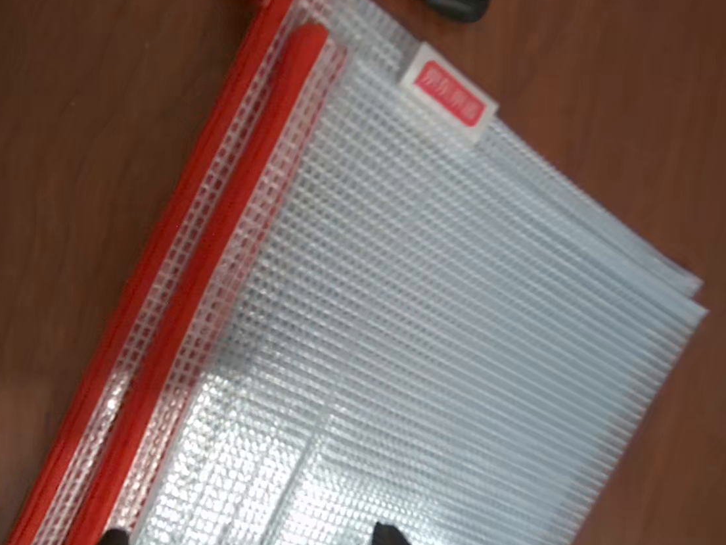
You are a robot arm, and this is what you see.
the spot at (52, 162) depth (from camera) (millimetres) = 105
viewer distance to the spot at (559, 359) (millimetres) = 176
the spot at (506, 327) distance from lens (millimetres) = 165
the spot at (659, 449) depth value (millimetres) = 206
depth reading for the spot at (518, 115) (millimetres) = 157
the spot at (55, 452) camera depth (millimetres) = 111
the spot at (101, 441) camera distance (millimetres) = 115
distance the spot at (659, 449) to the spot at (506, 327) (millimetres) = 92
